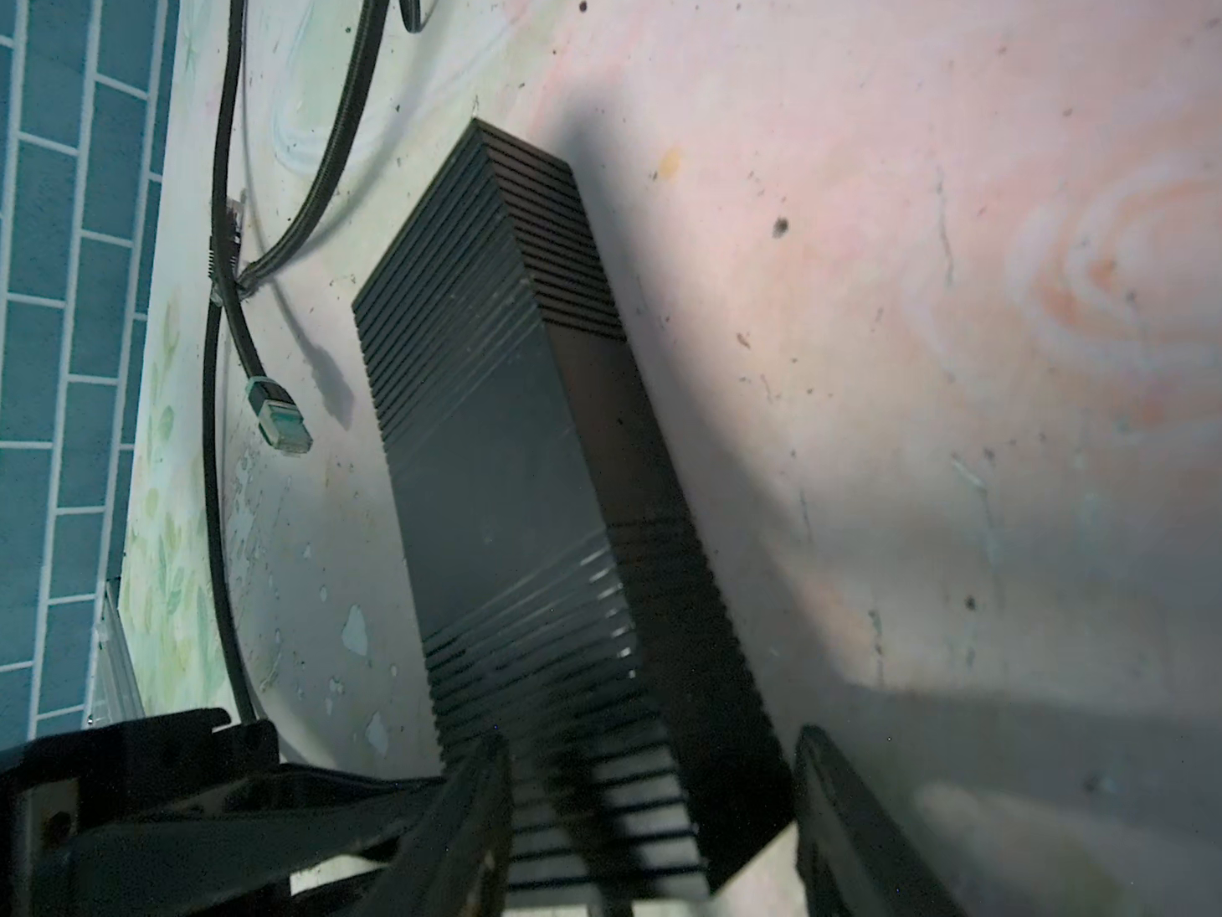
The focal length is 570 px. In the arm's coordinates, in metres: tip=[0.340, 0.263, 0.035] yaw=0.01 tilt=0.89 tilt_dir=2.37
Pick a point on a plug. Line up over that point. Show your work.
Plug: at (274, 409)
Where the gripper would land: (637, 761)
Gap right in the picture ≈ -0.179 m
Gap up in the picture ≈ 0.075 m
Picture right, in the arm's axes = (cos(yaw), sin(yaw)) = (cos(0.01), sin(0.01)) = (1.000, 0.010)
Picture up, in the arm's axes = (-sin(yaw), cos(yaw)) = (-0.010, 1.000)
Move = gap right · picture right + gap up · picture up = -0.179 · (1.000, 0.010) + 0.075 · (-0.010, 1.000) = (-0.180, 0.073) m
Target = tip + move = (0.340, 0.263) + (-0.180, 0.073) = (0.160, 0.336) m
Length of the move = √((-0.180)² + 0.073²) = 0.194 m
Lined up already (within 0.02 m)? 0.194 ≥ 0.02, so no
